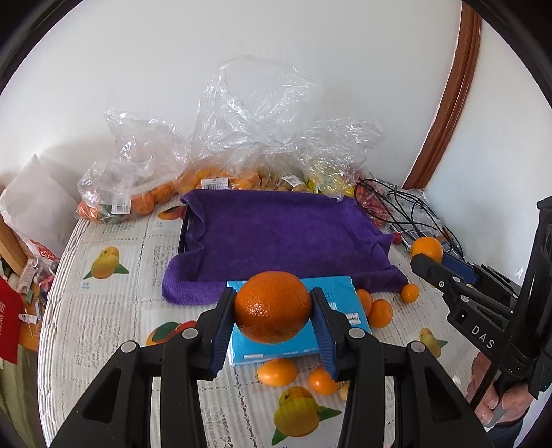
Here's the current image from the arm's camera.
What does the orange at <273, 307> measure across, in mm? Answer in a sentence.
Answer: For the orange at <273, 307>, the width is 38 mm.
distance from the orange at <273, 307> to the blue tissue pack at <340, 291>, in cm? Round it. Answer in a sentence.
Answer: From the orange at <273, 307> to the blue tissue pack at <340, 291> it is 17 cm.
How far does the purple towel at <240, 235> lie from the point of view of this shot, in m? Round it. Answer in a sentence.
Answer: The distance between the lens and the purple towel at <240, 235> is 0.35 m.
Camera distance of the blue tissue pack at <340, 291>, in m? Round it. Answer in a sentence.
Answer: The camera is separated from the blue tissue pack at <340, 291> by 0.24 m.
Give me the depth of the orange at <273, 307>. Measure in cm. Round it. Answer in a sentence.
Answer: In this image, the depth of the orange at <273, 307> is roughly 9 cm.
